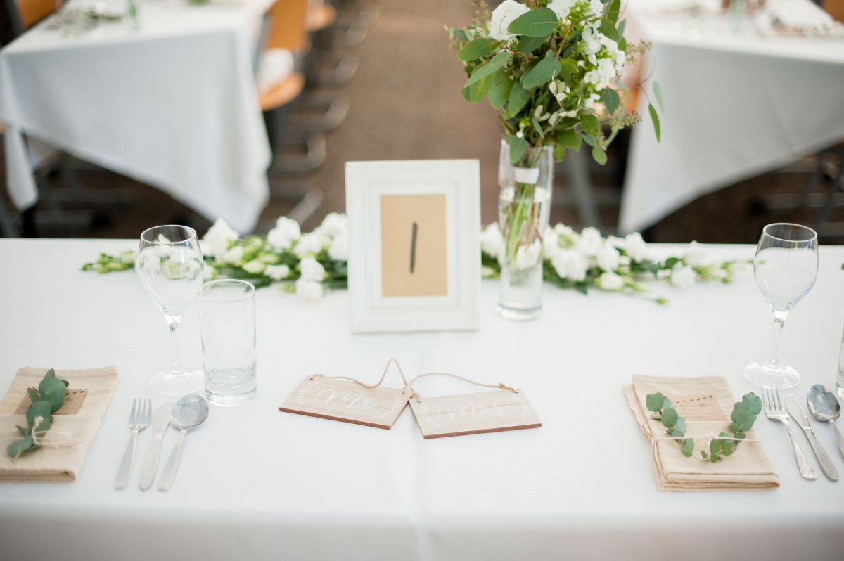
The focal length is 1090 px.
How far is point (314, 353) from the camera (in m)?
1.350
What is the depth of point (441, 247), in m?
1.415
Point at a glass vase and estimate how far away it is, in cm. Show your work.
Location: (523, 229)
Edges: (518, 319), (527, 148)
Size in the image = √((527 − 518)² + (319 − 148)²) = 171 px
Actual size ≈ 21.9 cm
Distance from the camera = focal length × actual size / size in the image = 1090 × 21.9 / 171 = 139.6 cm
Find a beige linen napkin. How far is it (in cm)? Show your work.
Location: (692, 469)
Edges: (633, 383), (764, 489)
Size in the image = √((764 − 633)² + (489 − 383)²) = 169 px
Actual size ≈ 17.7 cm
Distance from the camera = focal length × actual size / size in the image = 1090 × 17.7 / 169 = 114.2 cm
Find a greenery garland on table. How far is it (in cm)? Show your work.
Location: (330, 258)
Edges: (87, 263), (745, 263)
Size in the image = 745 − 87 = 658 px
Actual size ≈ 93.3 cm
Distance from the camera = focal length × actual size / size in the image = 1090 × 93.3 / 658 = 154.6 cm
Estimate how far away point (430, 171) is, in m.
1.400
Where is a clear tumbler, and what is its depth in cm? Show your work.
Location: (228, 341)
Edges: (224, 280), (231, 405)
Size in the image = √((231 − 224)² + (405 − 280)²) = 125 px
Actual size ≈ 14.1 cm
Distance from the camera = focal length × actual size / size in the image = 1090 × 14.1 / 125 = 123.0 cm
